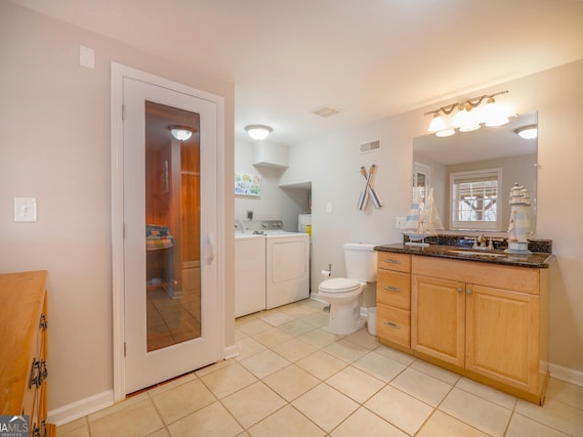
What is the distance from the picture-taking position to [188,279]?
2.00 m

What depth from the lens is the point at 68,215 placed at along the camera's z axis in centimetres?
152

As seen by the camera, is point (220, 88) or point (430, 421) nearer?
point (430, 421)

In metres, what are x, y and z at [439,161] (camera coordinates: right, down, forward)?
(1.41, -0.55, 2.53)

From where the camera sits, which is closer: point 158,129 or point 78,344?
point 78,344

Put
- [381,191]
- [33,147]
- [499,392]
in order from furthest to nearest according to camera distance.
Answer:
[381,191] > [499,392] > [33,147]

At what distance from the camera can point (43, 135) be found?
145 centimetres

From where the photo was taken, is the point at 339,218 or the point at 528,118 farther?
the point at 339,218

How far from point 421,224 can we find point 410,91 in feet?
3.88

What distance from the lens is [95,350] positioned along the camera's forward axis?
5.28 ft

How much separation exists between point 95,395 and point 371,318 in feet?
7.28

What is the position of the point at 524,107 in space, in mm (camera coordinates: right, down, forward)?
(1809, -860, 2055)

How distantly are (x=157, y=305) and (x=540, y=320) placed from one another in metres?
2.46

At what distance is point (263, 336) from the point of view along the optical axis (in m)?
2.54

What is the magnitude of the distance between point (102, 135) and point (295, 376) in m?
2.05

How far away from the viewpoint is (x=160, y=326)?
1.86 meters

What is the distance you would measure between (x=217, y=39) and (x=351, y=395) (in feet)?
7.96

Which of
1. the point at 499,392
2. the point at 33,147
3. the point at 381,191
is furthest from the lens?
the point at 381,191

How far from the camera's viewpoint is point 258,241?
310 centimetres

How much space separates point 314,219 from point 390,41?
2.34m

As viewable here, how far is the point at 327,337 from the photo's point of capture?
8.28 feet

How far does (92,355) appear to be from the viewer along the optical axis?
1.60 m

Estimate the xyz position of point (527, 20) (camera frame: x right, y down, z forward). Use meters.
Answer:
(1.32, -1.11, 1.48)
